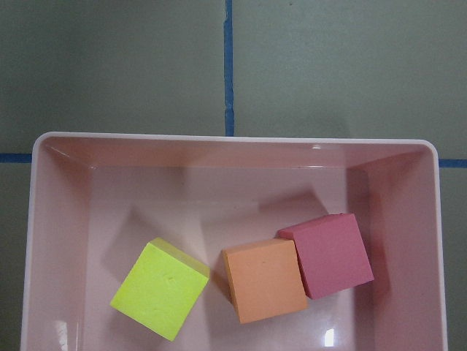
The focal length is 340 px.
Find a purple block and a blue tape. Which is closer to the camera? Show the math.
Purple block: pixel (333, 259), depth ≈ 30.9 cm
Blue tape: pixel (229, 116), depth ≈ 37.8 cm
Comparison: 30.9 < 37.8
Answer: purple block
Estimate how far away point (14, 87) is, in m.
0.362
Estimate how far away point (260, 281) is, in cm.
30.3
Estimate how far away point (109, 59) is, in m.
0.374
